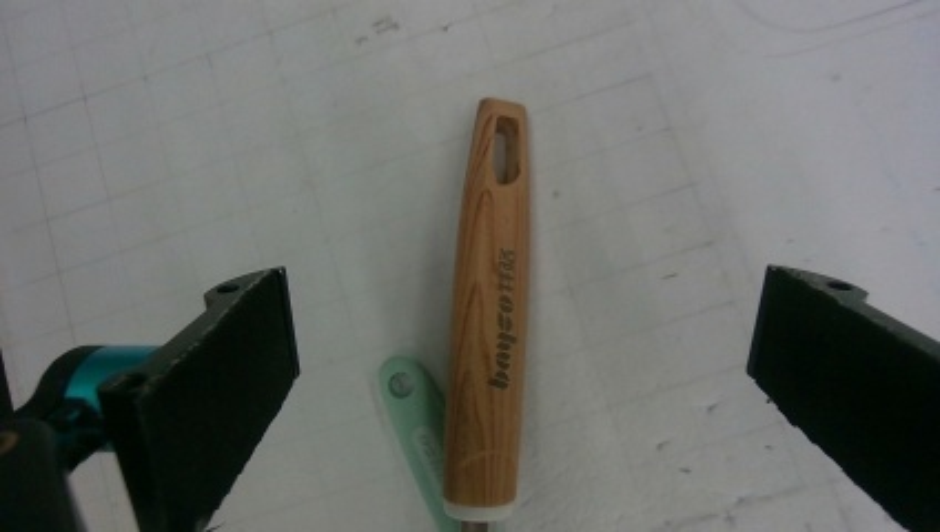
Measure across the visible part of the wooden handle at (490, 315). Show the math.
Actual size ~ 2.1 cm
Edges: (453, 313), (526, 317)
Size in pixels = sqrt((526 - 453)**2 + (317 - 313)**2) = 73 px
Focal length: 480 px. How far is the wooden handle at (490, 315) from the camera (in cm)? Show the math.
Depth = focal length * actual size / size in pixels = 480 * 2.1 / 73 = 13.8 cm
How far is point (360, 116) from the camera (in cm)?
16.1
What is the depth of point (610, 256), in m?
0.15
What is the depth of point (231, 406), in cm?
7.2
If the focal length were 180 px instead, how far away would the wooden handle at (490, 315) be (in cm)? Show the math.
Depth = focal length * actual size / size in pixels = 180 * 2.1 / 73 = 5.2 cm
